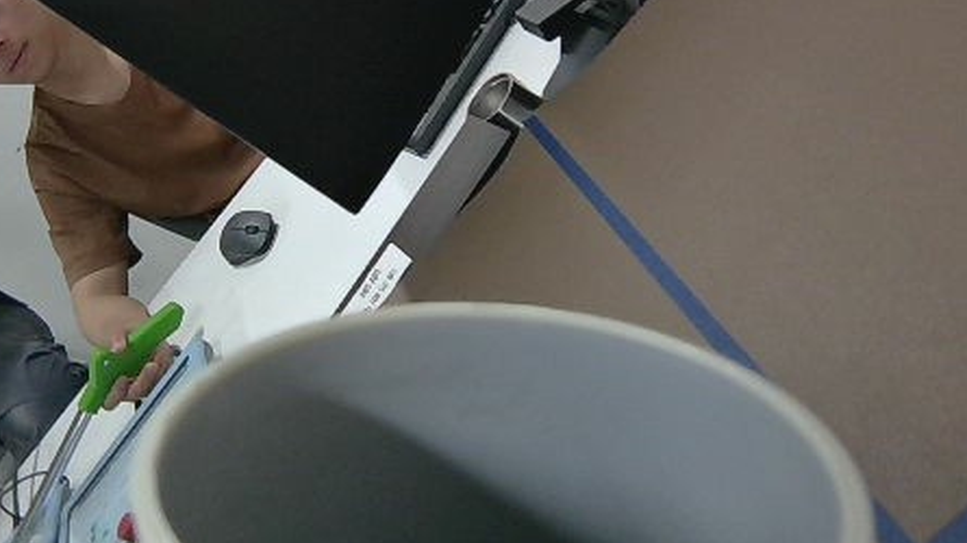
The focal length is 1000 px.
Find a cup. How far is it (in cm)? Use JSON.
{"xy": [670, 500], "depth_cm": 14.8}
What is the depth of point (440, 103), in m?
0.984
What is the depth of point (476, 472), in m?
0.158
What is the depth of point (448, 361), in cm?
15.2
